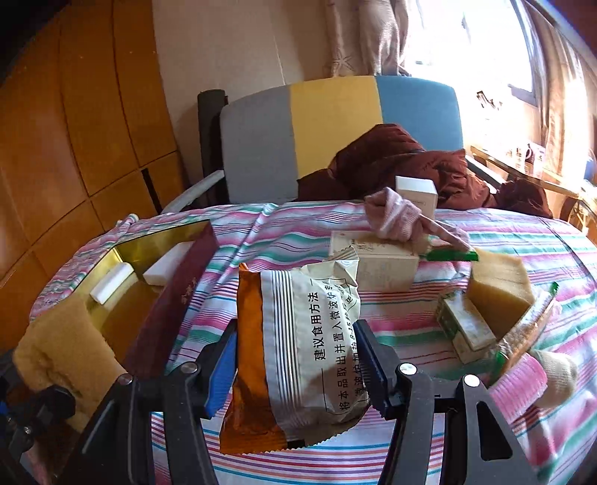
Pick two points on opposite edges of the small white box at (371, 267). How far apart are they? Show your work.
Physical span ≈ 6.0 cm
Opposite edges: (369, 290), (376, 237)
Span in the image = sqrt((376 - 369)^2 + (290 - 237)^2) = 53 px
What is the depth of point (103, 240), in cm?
57.0
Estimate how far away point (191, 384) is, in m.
0.067
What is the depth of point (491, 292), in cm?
15.4
